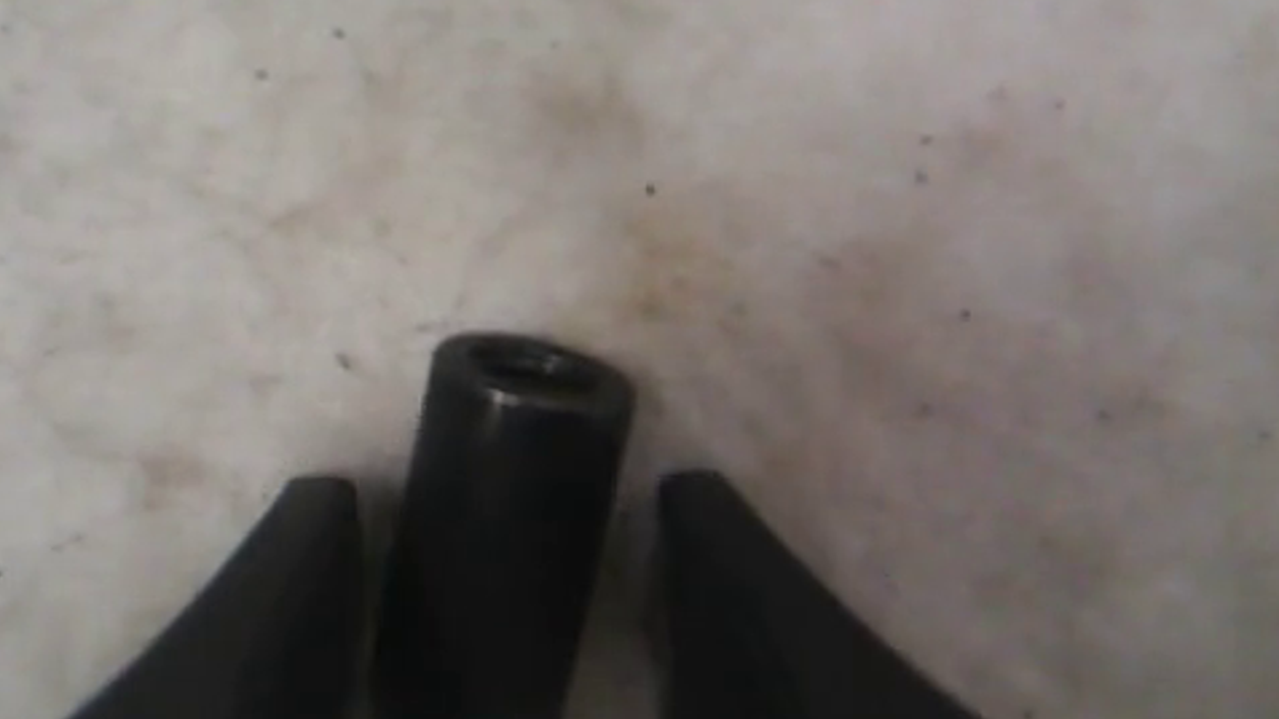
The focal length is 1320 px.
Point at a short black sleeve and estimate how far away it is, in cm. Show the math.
Location: (497, 543)
Edge pixels: (392, 536), (593, 582)
Size in the image = √((593 - 392)² + (582 - 536)²) = 206 px
Actual size ≈ 1.7 cm
Distance = focal length · actual size / size in the image = 1320 · 1.7 / 206 = 10.9 cm
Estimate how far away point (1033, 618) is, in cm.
12.1
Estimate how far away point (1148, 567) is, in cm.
12.0
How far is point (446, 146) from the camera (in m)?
0.12
